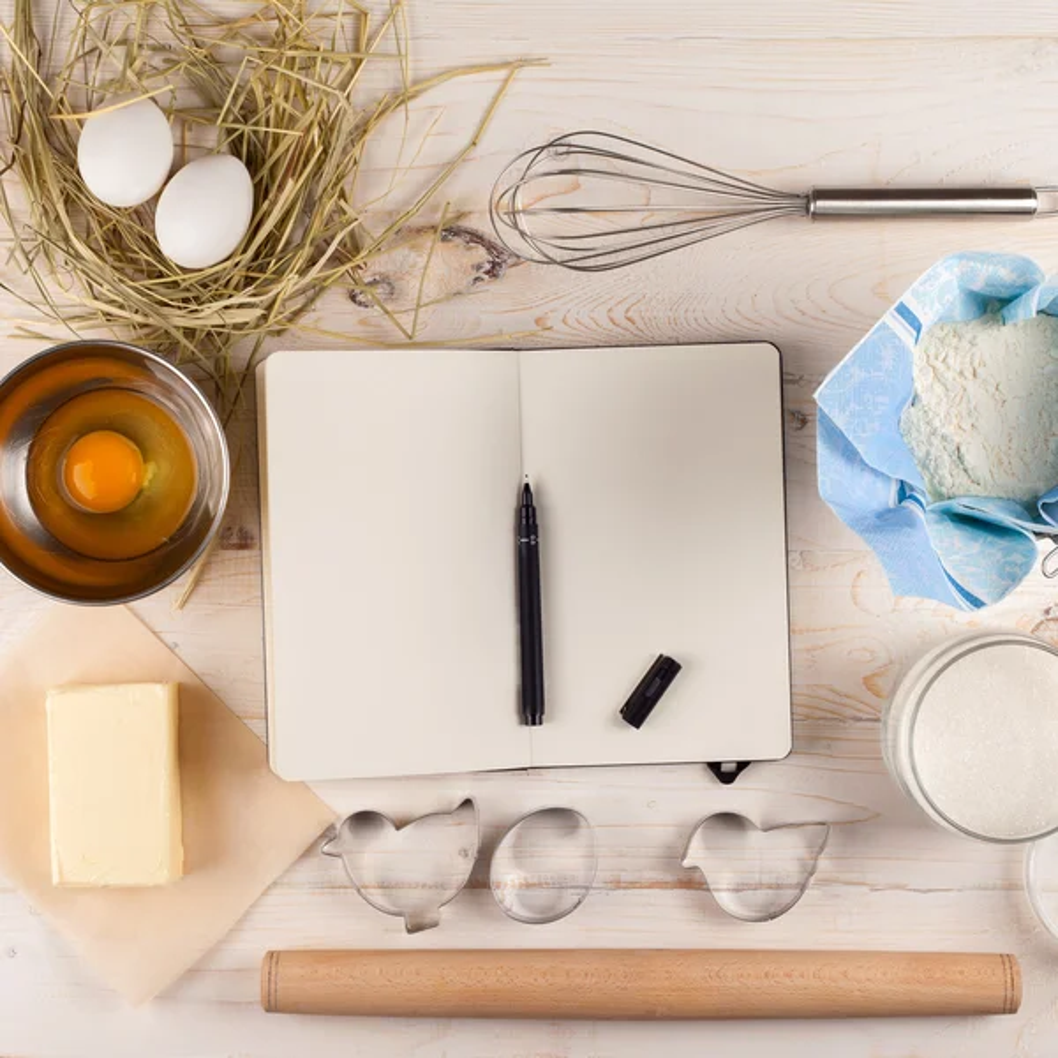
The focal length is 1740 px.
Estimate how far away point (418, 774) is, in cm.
87.2
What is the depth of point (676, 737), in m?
0.865
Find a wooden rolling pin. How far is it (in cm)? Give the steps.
Pixel: (637, 986)
Endpoints: (261, 981), (1018, 986)
Size in the image = √((1018 − 261)² + (986 − 981)²) = 757 px
Physical size ≈ 37.4 cm
Distance from the camera = focal length × physical size / size in the image = 1740 × 37.4 / 757 = 86.0 cm
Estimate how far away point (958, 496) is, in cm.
77.8
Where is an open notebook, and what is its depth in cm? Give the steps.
Pixel: (448, 556)
Endpoints: (268, 572), (782, 540)
Size in the image = √((782 − 268)² + (572 − 540)²) = 515 px
Physical size ≈ 25.5 cm
Distance from the camera = focal length × physical size / size in the image = 1740 × 25.5 / 515 = 86.2 cm
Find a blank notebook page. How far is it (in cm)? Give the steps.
Pixel: (392, 563)
Endpoints: (388, 351), (392, 774)
Size in the image = √((392 − 388)² + (774 − 351)²) = 423 px
Physical size ≈ 20.9 cm
Distance from the camera = focal length × physical size / size in the image = 1740 × 20.9 / 423 = 86.0 cm
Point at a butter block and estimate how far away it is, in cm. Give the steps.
Pixel: (113, 785)
Endpoints: (111, 686), (117, 884)
Size in the image = √((117 − 111)² + (884 − 686)²) = 198 px
Physical size ≈ 9.7 cm
Distance from the camera = focal length × physical size / size in the image = 1740 × 9.7 / 198 = 85.2 cm
